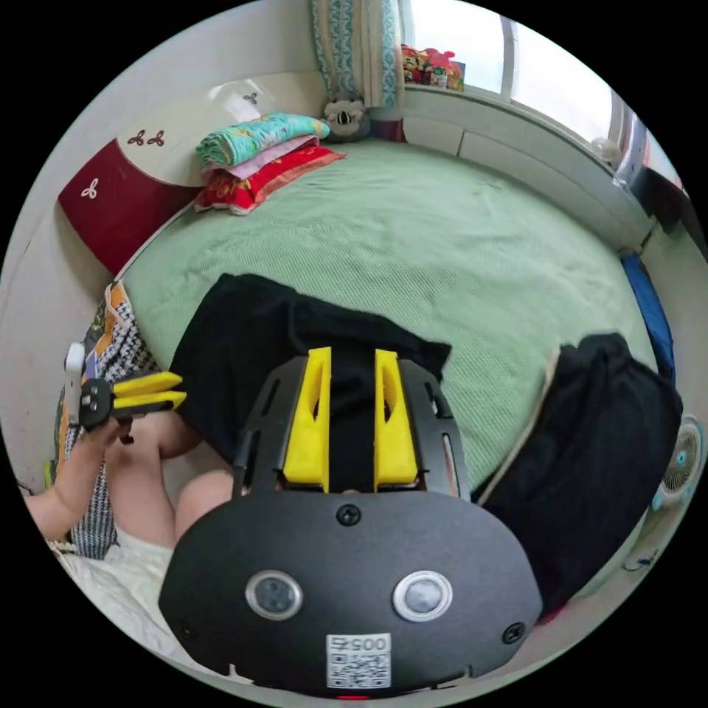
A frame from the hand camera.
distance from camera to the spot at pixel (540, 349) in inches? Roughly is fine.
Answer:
11
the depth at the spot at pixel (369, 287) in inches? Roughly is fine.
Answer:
14
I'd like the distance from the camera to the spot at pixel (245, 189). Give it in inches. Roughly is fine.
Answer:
20
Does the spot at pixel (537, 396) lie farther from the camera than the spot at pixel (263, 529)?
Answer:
yep
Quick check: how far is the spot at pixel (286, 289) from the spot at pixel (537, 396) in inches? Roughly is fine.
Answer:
18
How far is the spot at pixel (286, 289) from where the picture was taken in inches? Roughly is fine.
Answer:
14
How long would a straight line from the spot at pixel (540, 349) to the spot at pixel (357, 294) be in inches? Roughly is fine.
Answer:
13
